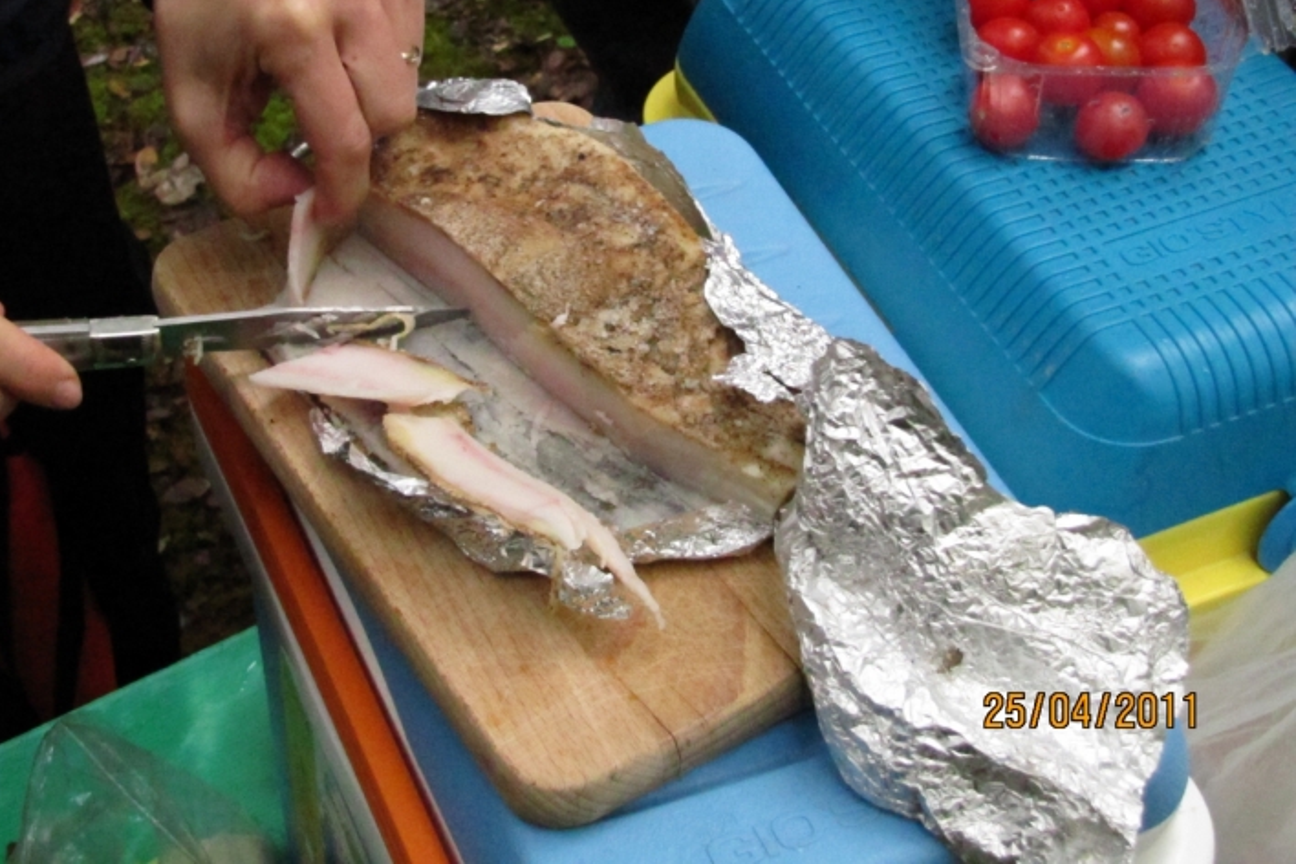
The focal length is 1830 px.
> width of the fish fillet @ [581, 291] (inches)? Roughly is fine. Use a full sentence.
Width-wise, the fish fillet @ [581, 291] comes in at 3 inches.
> So how far is the wooden cutting board @ [506, 628] from the knife @ [222, 334] (inches)? Roughly is fine. Use a full sentence.
In the real scene, the wooden cutting board @ [506, 628] and the knife @ [222, 334] are separated by 6 inches, point to point.
